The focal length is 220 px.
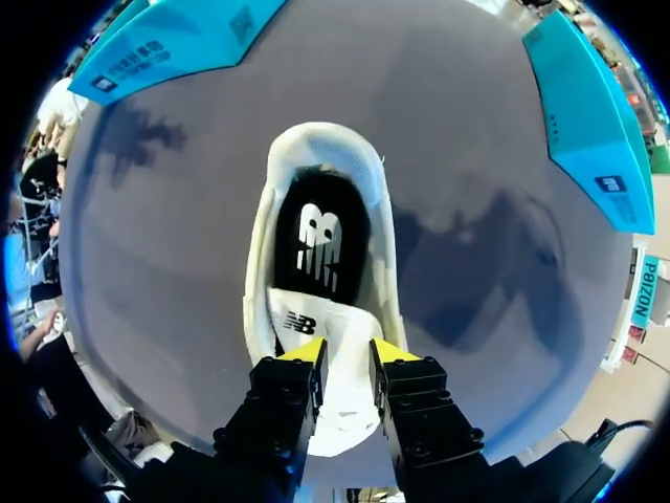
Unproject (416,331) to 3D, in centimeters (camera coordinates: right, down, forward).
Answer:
(6.6, 7.3, 20.4)

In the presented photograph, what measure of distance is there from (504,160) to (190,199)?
0.337 m

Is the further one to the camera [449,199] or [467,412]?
[467,412]

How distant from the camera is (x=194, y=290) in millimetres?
188

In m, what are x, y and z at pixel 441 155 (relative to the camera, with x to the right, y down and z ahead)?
(0.087, -0.097, 0.181)

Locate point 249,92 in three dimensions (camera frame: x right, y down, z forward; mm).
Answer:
(-103, -170, 162)

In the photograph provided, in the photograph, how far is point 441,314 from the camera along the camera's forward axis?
0.666ft

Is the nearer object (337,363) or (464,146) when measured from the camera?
(337,363)

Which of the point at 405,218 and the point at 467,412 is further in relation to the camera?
the point at 467,412

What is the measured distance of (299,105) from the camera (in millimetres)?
168

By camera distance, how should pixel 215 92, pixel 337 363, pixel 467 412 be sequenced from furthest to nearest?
pixel 467 412, pixel 215 92, pixel 337 363

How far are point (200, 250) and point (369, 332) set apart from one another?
0.183 m

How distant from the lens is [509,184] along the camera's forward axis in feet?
0.614

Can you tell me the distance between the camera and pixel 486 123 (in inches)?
6.94

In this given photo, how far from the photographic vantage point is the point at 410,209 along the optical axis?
0.187m

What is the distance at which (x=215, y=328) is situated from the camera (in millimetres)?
194

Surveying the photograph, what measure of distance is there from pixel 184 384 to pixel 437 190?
1.287ft

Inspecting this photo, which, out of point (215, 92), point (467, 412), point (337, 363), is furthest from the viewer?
point (467, 412)

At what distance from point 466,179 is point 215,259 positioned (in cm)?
25.7

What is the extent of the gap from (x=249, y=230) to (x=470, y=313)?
0.773ft

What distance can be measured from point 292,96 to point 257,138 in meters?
0.055

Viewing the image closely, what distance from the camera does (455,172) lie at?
184 mm

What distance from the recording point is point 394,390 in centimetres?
7.0
